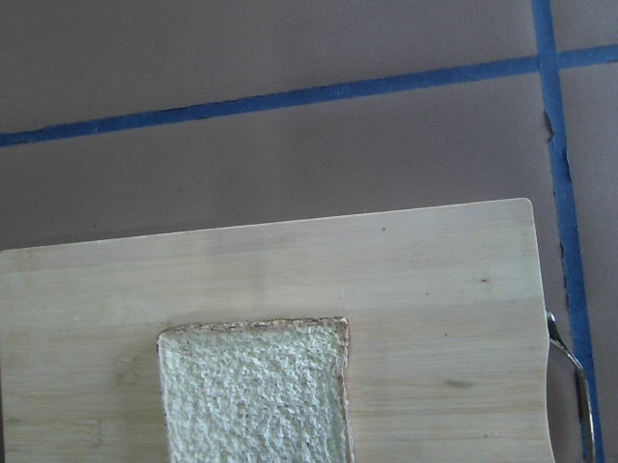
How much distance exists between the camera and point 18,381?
0.287 m

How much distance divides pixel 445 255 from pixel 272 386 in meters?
0.124

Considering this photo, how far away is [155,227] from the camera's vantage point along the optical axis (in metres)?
0.294

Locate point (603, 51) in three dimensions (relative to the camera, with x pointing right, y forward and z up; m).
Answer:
(0.171, 0.260, 0.105)

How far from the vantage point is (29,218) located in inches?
12.13

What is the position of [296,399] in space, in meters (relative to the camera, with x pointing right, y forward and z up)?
(-0.007, 0.252, -0.096)

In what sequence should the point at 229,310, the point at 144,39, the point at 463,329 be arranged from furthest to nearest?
the point at 144,39
the point at 229,310
the point at 463,329

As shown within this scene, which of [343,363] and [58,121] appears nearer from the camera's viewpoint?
[343,363]

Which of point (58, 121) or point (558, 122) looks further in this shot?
point (58, 121)

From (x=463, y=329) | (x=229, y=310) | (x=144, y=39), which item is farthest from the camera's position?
(x=144, y=39)

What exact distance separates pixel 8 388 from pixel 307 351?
20.0 cm

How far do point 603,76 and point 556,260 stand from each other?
11.1 centimetres

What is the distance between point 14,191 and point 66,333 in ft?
0.358

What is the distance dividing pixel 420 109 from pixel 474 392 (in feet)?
0.550

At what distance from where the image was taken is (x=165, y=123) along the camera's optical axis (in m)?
0.298

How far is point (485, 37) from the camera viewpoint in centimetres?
27.1

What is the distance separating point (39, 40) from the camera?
1.037ft

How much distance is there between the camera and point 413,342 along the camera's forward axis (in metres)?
0.253

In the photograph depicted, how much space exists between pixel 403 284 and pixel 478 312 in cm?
4.4

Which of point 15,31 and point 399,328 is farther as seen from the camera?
point 15,31

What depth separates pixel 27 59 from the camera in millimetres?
316

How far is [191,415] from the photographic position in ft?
0.849

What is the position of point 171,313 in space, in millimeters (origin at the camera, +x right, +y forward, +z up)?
(-86, 275, -52)
